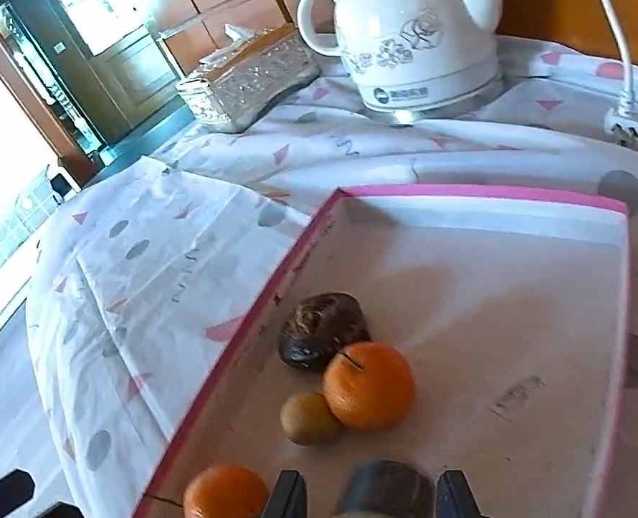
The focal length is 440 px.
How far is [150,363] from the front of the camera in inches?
11.74

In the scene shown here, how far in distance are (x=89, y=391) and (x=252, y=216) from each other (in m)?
0.198

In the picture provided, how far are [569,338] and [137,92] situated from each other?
14.435ft

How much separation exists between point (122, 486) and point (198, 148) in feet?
1.541

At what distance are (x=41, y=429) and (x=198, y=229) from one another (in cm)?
127.9

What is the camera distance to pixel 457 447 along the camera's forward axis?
166mm

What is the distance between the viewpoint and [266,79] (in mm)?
579

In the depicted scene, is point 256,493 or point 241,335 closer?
point 256,493

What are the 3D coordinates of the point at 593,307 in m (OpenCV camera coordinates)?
(0.133, 0.018, 0.185)

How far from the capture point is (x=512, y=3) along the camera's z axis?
384 mm

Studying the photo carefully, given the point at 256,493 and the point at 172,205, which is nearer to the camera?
the point at 256,493

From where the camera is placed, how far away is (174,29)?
115.0cm

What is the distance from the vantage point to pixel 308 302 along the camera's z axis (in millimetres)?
232

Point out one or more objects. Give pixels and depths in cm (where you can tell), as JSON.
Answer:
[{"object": "pink-rimmed cardboard tray", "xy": [613, 438]}, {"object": "white electric kettle", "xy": [416, 37], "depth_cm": 34.1}, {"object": "dark brown fruit", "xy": [323, 331], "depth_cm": 21.3}, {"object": "small yellow-green fruit", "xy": [309, 417], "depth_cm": 18.5}]

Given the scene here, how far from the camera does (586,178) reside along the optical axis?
23.4 cm

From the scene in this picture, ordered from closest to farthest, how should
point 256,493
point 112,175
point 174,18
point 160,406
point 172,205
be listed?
point 256,493, point 160,406, point 172,205, point 112,175, point 174,18

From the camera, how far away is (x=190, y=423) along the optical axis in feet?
0.676

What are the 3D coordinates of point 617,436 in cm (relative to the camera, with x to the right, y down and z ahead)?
(12.4, 6.8, 14.1)
